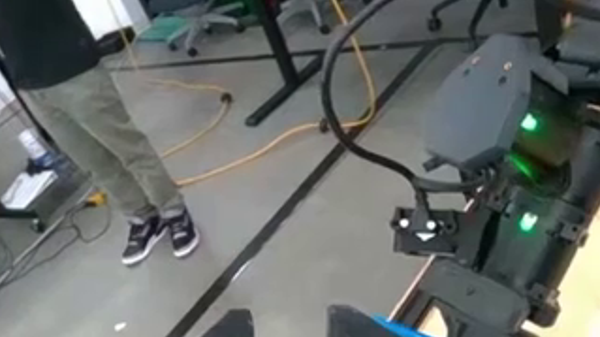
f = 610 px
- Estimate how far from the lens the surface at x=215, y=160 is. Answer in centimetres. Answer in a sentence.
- In camera coordinates, the surface at x=215, y=160 has a depth of 312.8 cm.
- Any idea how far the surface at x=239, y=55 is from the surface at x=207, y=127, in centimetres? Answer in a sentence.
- Measured in 3D, the distance from the surface at x=239, y=55 to the surface at x=207, y=127 is 102.5 cm.
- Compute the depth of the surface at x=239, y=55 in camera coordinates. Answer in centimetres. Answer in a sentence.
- The estimated depth of the surface at x=239, y=55 from the camera is 437.4 cm.
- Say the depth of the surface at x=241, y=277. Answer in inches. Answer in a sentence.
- The distance between the lens and the surface at x=241, y=277 is 88.1 in.
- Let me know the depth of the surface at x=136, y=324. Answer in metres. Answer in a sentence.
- Along the camera's viewing axis, the surface at x=136, y=324 is 2.213 m out.
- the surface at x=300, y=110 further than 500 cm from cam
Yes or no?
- no
